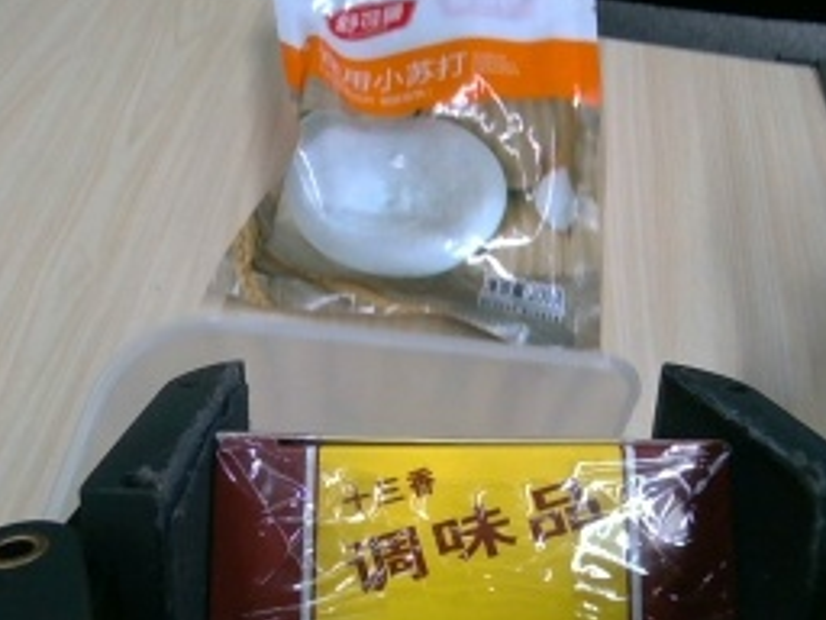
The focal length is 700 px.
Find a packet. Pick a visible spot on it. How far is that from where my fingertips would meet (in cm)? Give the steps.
Where the fingertips would meet: at (450, 415), depth: about 11.4 cm
Packet: at (427, 221), depth: about 27.2 cm
Forward = object depth - fingertip depth = 27.2 - 11.4 = 15.8 cm
Right of the fingertips: about 0.5 cm
Down from the fingertips: about -6.5 cm
Total distance = sqrt(forward^2 + right^2 + down^2) = sqrt(15.8^2 + 0.5^2 + (-6.5)^2) = 17.1 cm
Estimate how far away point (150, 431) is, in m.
0.078
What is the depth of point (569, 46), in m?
0.309
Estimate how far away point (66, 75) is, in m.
0.353
